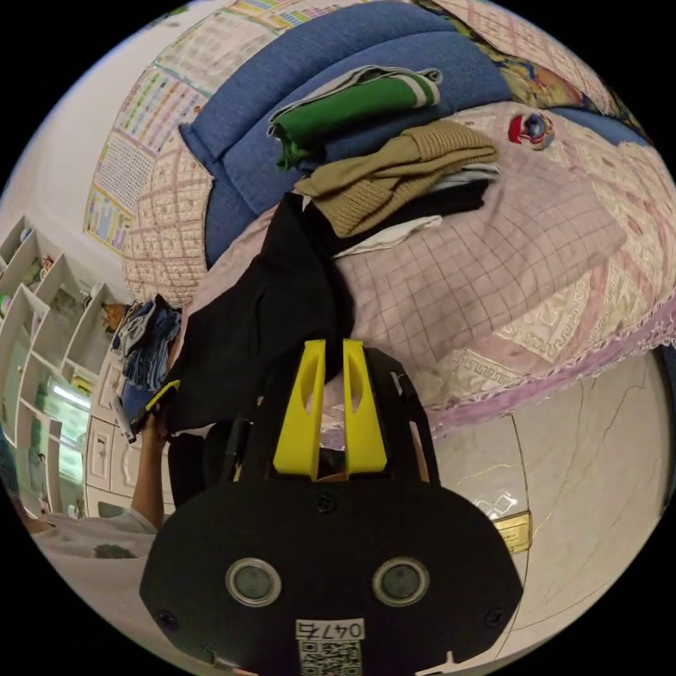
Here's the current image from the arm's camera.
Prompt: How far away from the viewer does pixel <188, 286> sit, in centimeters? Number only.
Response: 91.0

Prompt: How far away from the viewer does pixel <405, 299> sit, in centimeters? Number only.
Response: 22.9

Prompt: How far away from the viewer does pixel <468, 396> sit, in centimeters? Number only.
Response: 22.1

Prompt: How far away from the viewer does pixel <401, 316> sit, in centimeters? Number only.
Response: 22.8

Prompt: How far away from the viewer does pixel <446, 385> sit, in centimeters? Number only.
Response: 22.1

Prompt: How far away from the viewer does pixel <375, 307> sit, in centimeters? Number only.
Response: 25.0

